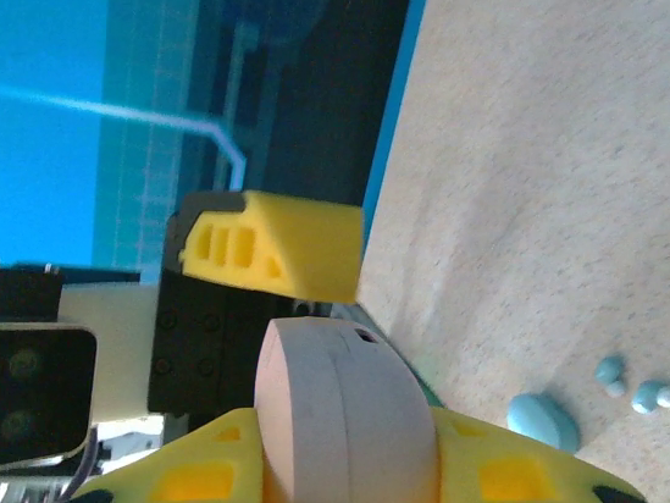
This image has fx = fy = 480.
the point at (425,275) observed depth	59.3 cm.
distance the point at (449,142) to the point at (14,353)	52.0 cm.
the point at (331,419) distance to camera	7.3 cm.
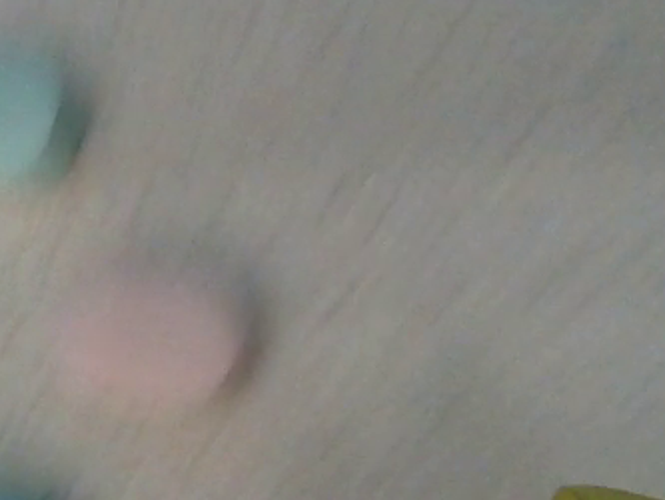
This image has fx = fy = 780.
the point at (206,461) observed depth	23.1 cm.
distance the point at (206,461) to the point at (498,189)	11.7 cm.
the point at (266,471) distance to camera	22.9 cm.
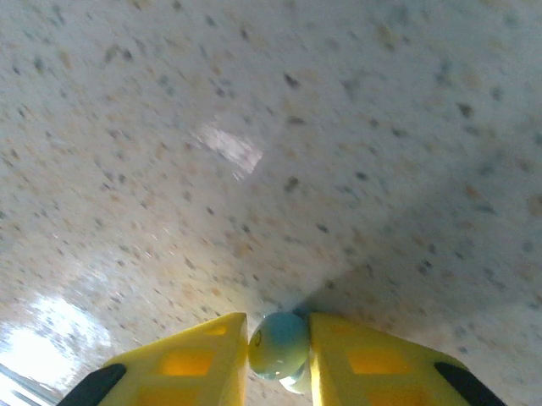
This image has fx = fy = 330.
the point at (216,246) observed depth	9.0 cm.
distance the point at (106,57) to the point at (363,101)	5.6 cm.
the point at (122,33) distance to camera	6.8 cm.
